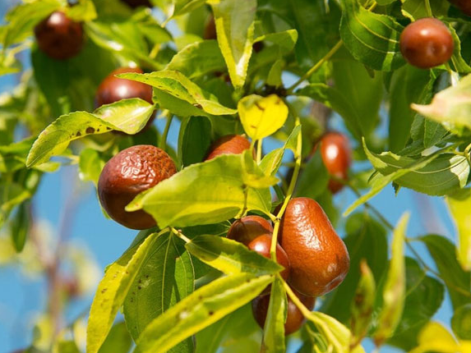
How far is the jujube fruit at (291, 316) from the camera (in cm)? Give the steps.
Opposite edges: (251, 304), (313, 307)
Real size ≈ 2.2 cm
Size in pixels = √((313 - 251)² + (307 - 304)²) = 62 px
Focal length ≈ 1930 px
Depth = focal length · real size / size in pixels = 1930 · 2.2 / 62 = 68.5 cm
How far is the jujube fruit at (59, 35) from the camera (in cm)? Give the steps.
Opposite edges: (33, 35), (84, 35)
Real size ≈ 2.0 cm
Size in pixels = 84 - 33 = 51 px
Depth = focal length · real size / size in pixels = 1930 · 2.0 / 51 = 75.7 cm
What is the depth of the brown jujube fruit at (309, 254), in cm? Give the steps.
Opposite edges: (300, 197), (325, 294)
Real size ≈ 3.3 cm
Size in pixels = √((325 - 300)² + (294 - 197)²) = 100 px
Depth = focal length · real size / size in pixels = 1930 · 3.3 / 100 = 63.7 cm
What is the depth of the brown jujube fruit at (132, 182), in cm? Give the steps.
Opposite edges: (151, 145), (121, 225)
Real size ≈ 2.8 cm
Size in pixels = √((151 - 121)² + (225 - 145)²) = 85 px
Depth = focal length · real size / size in pixels = 1930 · 2.8 / 85 = 63.6 cm
